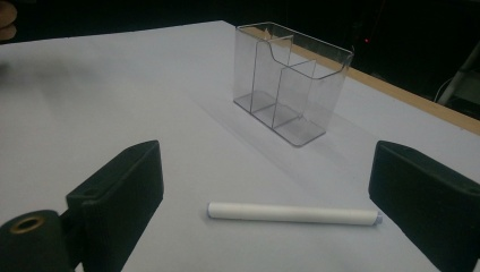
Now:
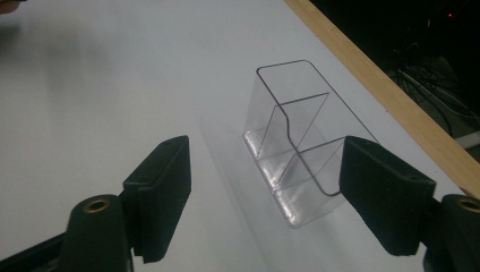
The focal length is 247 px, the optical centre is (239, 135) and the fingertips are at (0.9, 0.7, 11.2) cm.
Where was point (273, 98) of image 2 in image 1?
[254, 38]
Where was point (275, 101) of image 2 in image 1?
[257, 39]
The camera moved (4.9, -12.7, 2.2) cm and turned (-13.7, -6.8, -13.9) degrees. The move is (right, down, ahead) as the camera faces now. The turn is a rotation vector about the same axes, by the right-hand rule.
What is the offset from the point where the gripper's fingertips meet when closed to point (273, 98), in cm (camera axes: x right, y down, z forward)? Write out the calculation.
In image 1: (254, 38)
Lens distortion: small
Without the rotation = (254, 38) rotated by (13.7, 6.8, 13.9) degrees = (322, -30)
Shift in y = -30 - 98 = -128 px
Pixels from centre = -30 - 135 = -165 px
Depth = (focal length * move down - pixels from centre * move ahead) / shift = (247 * (-12.7) - (-165) * 2.2) / (-128) = (-3136.9 - (-363)) / (-128) = -2773.9 / (-128) = 21.7 cm
Right of the camera = (x - centre x) * depth / focal length = (273 - 239) * 21.7 / 247 = 3.0 cm
Down from the camera = (y - centre y) * depth / focal length = (98 - 135) * 21.7 / 247 = -3.3 cm
From the fingertips = (right, down, depth) - fingertips = (3.0, -3.3, 21.7) - (0.9, 0.7, 11.2) = (2.1, -4.0, 10.5) cm
Between the fingers? no
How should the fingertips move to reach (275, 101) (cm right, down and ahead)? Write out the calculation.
In image 1: (257, 39)
Lens distortion: small
Without the rotation = (257, 39) rotated by (13.7, 6.8, 13.9) degrees = (326, -28)
Shift in y = -28 - 101 = -129 px
Pixels from centre = -28 - 135 = -163 px
Depth = (focal length * move down - pixels from centre * move ahead) / shift = (247 * (-12.7) - (-163) * 2.2) / (-129) = (-3136.9 - (-358.6)) / (-129) = -2778.3 / (-129) = 21.5 cm
Right of the camera = (x - centre x) * depth / focal length = (275 - 239) * 21.5 / 247 = 3.1 cm
Down from the camera = (y - centre y) * depth / focal length = (101 - 135) * 21.5 / 247 = -3.0 cm
From the fingertips = (right, down, depth) - fingertips = (3.1, -3.0, 21.5) - (0.9, 0.7, 11.2) = (2.2, -3.7, 10.3) cm
Between the fingers? no
